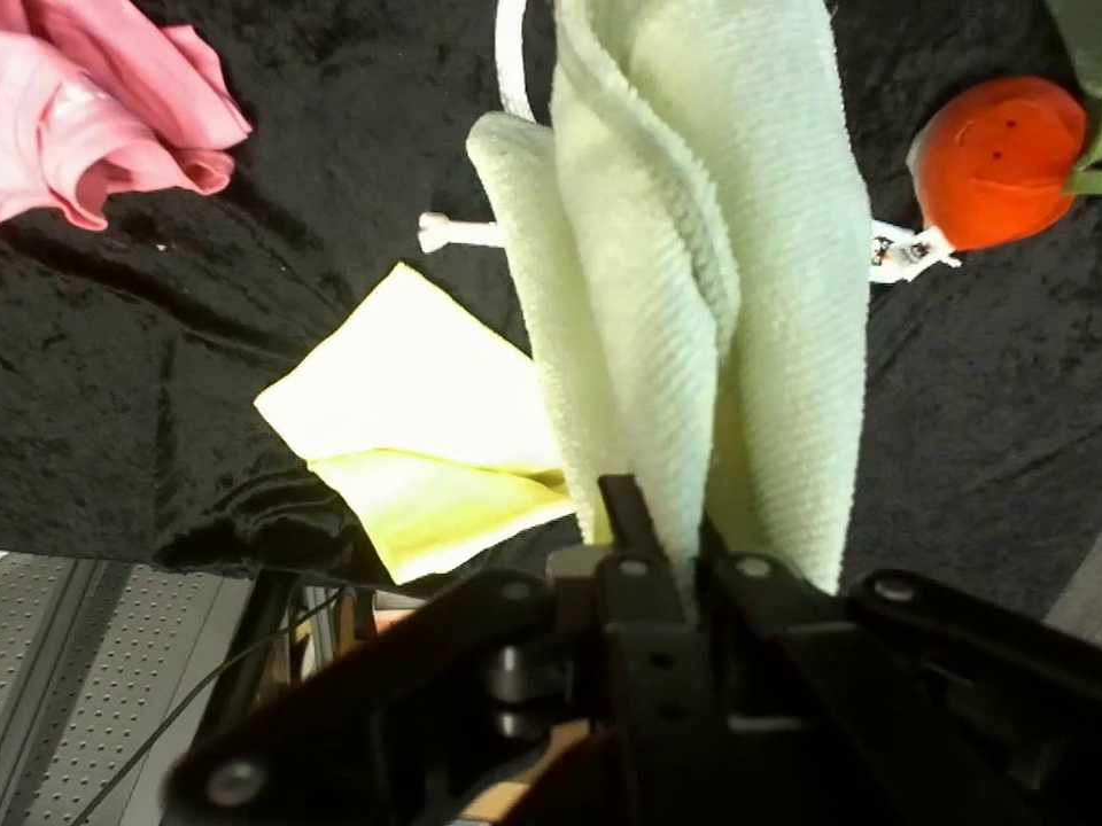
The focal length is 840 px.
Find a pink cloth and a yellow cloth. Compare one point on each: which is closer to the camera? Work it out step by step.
Pink cloth: at (22, 104), depth ~ 39.5 cm
Yellow cloth: at (404, 408), depth ~ 56.1 cm
Comparison: 39.5 < 56.1
Answer: pink cloth
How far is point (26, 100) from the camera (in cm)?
39.3
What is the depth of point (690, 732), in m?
0.085
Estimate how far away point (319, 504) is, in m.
0.625
